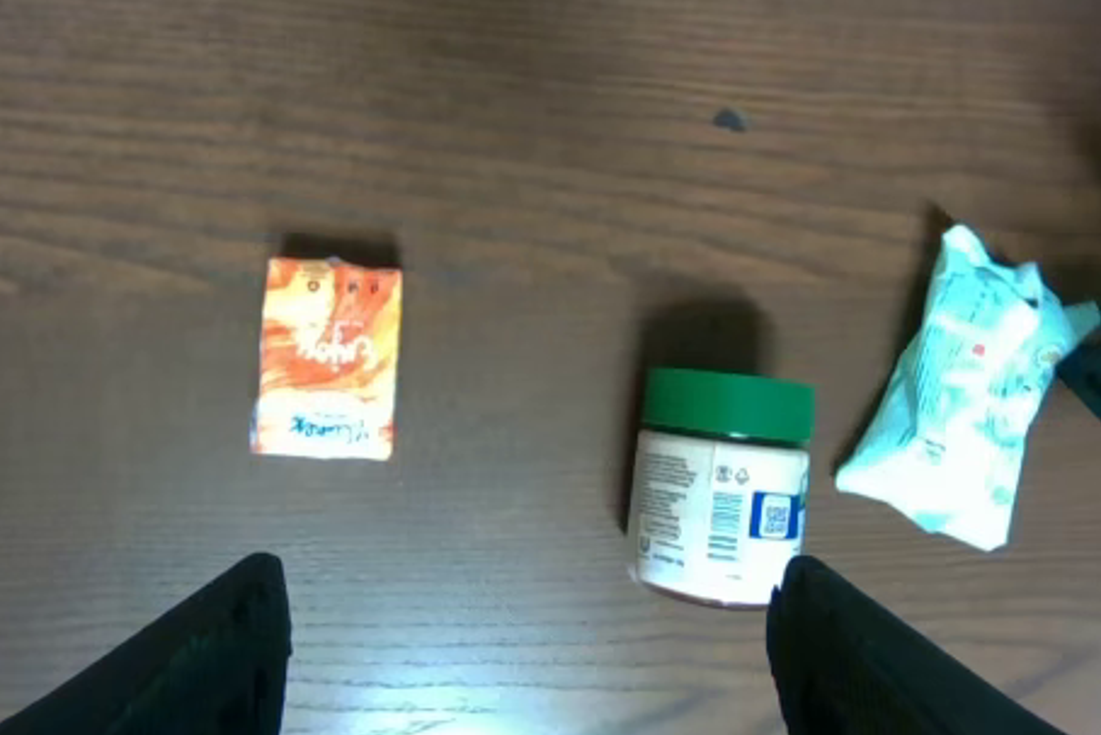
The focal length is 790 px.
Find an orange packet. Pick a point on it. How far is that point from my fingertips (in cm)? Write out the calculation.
Where the fingertips would meet: pixel (517, 600), depth ≈ 9.5 cm
Orange packet: pixel (333, 299), depth ≈ 30.0 cm
Ahead = object depth − fingertip depth = 30.0 − 9.5 = 20.5 cm
Right of the fingertips ≈ -7.2 cm
Down from the fingertips ≈ -4.2 cm
Straight-line distance = √(ahead² + right² + down²) = √(20.5² + (-7.2)² + (-4.2)²) = 22.1 cm
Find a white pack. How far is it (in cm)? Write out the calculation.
Pixel: (942, 449)
Edges: (915, 523), (1029, 263)
Span in the image = √((1029 − 915)² + (523 − 263)²) = 284 px
Real span ≈ 13.2 cm
Depth = focal length × real span ÷ span in the image = 790 × 13.2 ÷ 284 = 36.7 cm
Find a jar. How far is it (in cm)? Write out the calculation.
Pixel: (721, 469)
Edges: (707, 602), (732, 375)
Span in the image = √((732 − 707)² + (602 − 375)²) = 228 px
Real span ≈ 8.2 cm
Depth = focal length × real span ÷ span in the image = 790 × 8.2 ÷ 228 = 28.4 cm
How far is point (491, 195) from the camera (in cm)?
34.1
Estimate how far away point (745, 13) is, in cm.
36.6
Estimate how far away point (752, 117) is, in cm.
36.3
